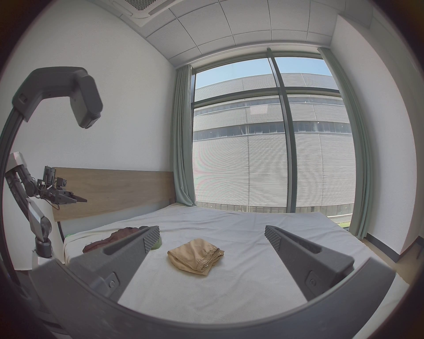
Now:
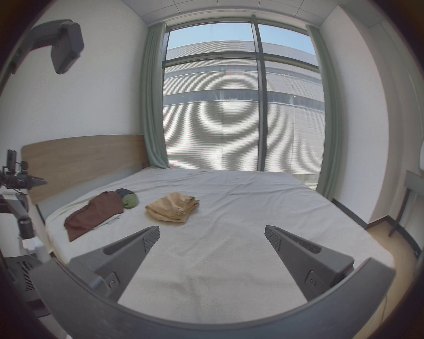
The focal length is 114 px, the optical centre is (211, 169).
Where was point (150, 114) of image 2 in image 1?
[178, 151]
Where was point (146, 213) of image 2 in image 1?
[167, 259]
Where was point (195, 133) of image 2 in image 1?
[222, 171]
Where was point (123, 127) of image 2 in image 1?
[154, 164]
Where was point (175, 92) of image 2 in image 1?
[203, 128]
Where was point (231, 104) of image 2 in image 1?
[257, 139]
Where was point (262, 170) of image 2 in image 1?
[293, 206]
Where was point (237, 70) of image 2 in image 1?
[259, 104]
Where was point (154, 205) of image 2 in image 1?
[176, 252]
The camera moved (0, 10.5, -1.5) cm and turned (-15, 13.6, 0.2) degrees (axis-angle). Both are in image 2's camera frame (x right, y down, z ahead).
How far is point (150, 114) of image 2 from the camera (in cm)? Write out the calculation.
In image 1: (178, 151)
Lens distortion: too large to triangulate
Depth by eye ~ 133.9 cm
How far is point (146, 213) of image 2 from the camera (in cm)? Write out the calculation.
In image 1: (167, 259)
Lens distortion: too large to triangulate
Depth by eye ~ 55.6 cm
